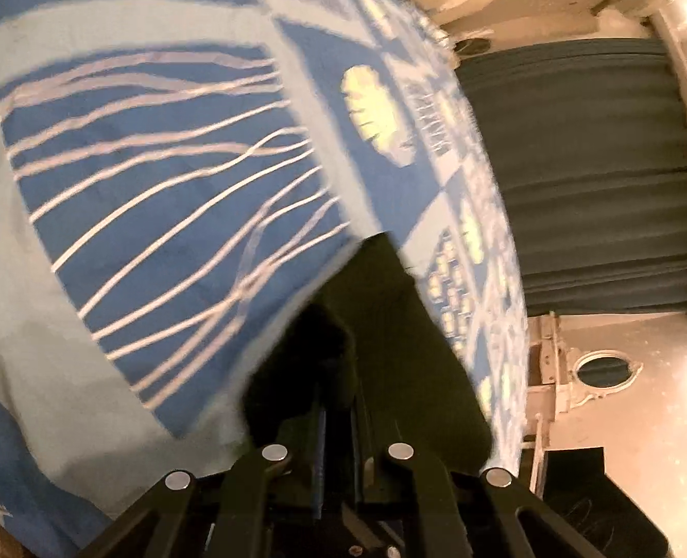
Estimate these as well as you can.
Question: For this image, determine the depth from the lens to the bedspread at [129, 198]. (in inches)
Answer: 3.4in

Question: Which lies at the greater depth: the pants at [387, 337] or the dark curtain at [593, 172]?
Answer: the dark curtain

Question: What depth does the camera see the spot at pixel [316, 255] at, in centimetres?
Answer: 17.0cm

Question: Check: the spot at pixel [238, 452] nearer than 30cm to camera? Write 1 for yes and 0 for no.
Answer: 1

